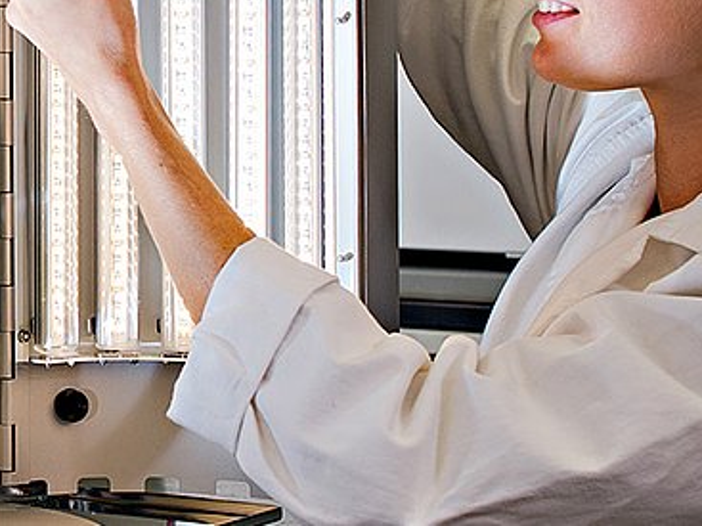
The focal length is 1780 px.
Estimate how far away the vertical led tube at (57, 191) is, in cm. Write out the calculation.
Edges: (59, 72), (59, 357)
True size ~ 21.8 cm
Apparent size = 357 - 72 = 285 px
Depth = focal length * true size / apparent size = 1780 * 21.8 / 285 = 136.2 cm
